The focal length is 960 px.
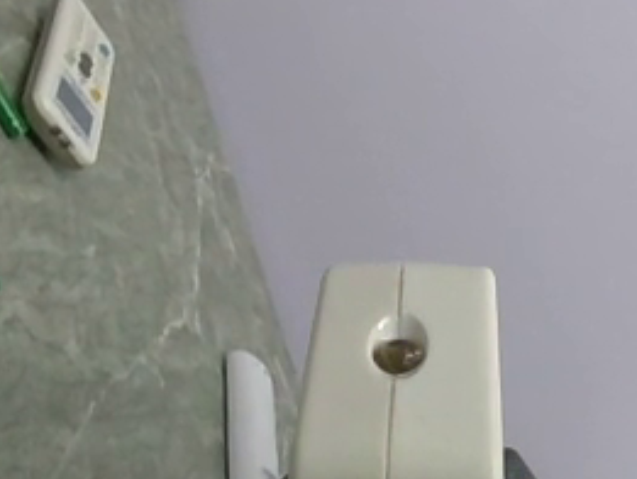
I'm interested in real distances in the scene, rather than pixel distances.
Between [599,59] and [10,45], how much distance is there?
49.3 centimetres

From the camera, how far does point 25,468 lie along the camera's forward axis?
0.419 metres

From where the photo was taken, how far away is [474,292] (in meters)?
0.100

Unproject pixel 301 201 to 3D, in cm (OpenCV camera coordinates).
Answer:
(-1.3, -3.3, 89.1)

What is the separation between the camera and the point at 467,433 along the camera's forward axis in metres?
0.084

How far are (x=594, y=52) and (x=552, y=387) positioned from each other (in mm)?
297

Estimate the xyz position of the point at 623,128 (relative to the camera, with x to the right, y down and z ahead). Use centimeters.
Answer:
(26.5, -9.7, 81.9)

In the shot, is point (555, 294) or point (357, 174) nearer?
point (555, 294)

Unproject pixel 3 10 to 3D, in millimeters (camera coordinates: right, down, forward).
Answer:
(-173, -125, 580)

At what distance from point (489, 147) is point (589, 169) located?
0.298 ft

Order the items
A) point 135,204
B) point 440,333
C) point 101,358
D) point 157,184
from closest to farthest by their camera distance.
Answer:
point 440,333 < point 101,358 < point 135,204 < point 157,184

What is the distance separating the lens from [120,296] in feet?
1.871

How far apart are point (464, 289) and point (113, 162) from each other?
0.562m

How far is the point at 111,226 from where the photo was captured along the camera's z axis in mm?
599

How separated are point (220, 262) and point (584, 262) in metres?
0.306

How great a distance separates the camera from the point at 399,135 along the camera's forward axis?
2.875 feet

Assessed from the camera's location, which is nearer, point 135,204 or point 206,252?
point 135,204

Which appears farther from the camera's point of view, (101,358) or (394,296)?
(101,358)

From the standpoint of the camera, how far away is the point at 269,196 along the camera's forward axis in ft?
2.954

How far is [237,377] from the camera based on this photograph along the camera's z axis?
0.663m

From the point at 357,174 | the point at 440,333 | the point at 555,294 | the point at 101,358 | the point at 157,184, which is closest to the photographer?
the point at 440,333

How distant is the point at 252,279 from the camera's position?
2.668ft

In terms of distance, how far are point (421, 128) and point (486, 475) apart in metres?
0.803
